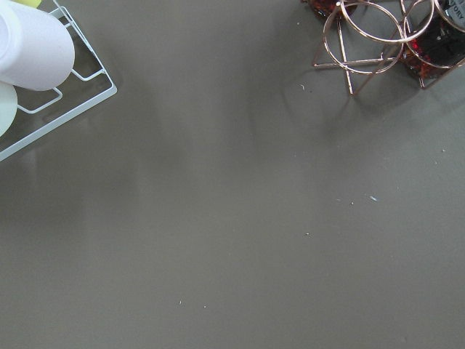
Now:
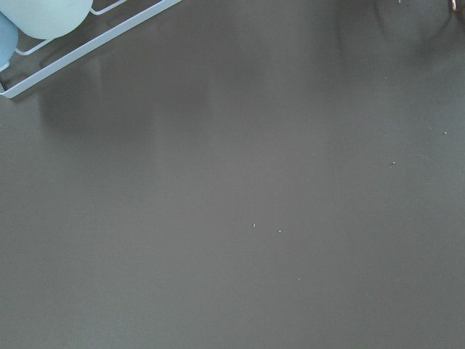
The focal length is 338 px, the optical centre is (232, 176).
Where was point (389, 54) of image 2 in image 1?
[297, 134]
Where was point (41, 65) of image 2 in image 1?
out of view
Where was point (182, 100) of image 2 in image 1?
[111, 186]
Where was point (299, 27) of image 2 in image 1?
[216, 115]
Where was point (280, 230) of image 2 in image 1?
[205, 305]
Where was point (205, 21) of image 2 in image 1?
[132, 113]
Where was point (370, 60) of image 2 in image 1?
[281, 141]
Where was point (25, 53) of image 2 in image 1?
out of view
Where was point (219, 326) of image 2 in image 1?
out of view
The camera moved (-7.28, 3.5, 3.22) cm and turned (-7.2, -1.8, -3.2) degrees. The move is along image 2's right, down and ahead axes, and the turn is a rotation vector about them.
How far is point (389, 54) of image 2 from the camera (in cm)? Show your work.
Match in image 1: (297, 134)
Lens distortion: small
Without the rotation = (297, 134) rotated by (7.2, 1.8, 3.2) degrees = (313, 94)
Disparity in x = 313 - 389 = -76 px
Pixels from centre = 313 - 232 = 81 px
Depth = (focal length · move right - pixels from centre · move ahead) / disparity = (338 · (-7.28) - 81 · 3.22) / (-76) = (-2460.64 - 260.82) / (-76) = -2721.46 / (-76) = 35.8 cm
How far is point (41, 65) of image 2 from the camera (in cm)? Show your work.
Match in image 1: out of view, so can't triangulate
Depth by eye ≈ 36.3 cm
